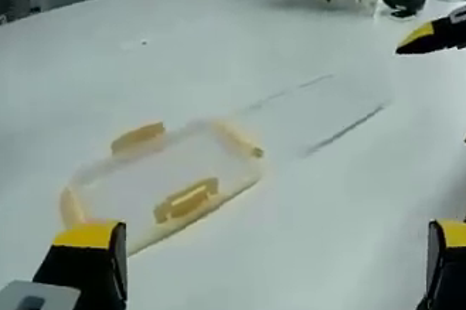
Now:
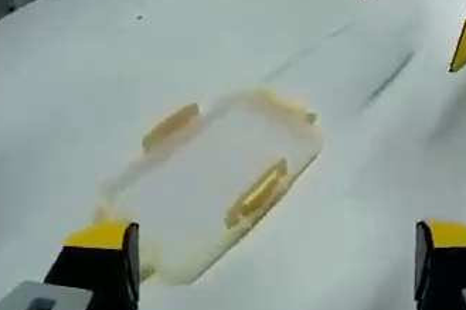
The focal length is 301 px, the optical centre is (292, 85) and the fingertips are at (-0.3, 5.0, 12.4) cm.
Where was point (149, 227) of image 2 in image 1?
[102, 212]
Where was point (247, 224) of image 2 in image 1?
[176, 225]
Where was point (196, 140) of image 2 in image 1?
[162, 154]
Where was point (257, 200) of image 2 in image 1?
[183, 205]
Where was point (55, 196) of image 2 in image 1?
[35, 175]
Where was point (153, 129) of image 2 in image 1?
[121, 137]
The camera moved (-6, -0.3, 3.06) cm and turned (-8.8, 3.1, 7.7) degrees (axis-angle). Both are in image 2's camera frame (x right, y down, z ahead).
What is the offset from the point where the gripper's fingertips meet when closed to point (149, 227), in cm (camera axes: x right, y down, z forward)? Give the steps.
Same point in image 1: (102, 212)
Lens distortion: too large to triangulate
Depth ≈ 18.5 cm
Right of the camera ≈ -10.5 cm
Down from the camera ≈ 10.4 cm
Offset = (right, down, depth) - fingertips = (-10.5, 10.4, 18.5) - (-0.3, 5.0, 12.4) = (-10.2, 5.4, 6.1) cm
Would closing now pinch that exact spot? no
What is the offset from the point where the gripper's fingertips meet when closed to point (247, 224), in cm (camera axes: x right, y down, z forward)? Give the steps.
Same point in image 1: (176, 225)
Lens distortion: too large to triangulate
Depth ≈ 19.2 cm
Right of the camera ≈ -3.2 cm
Down from the camera ≈ 9.7 cm
Offset = (right, down, depth) - fingertips = (-3.2, 9.7, 19.2) - (-0.3, 5.0, 12.4) = (-2.9, 4.7, 6.8) cm
Would closing now pinch that exact spot? no
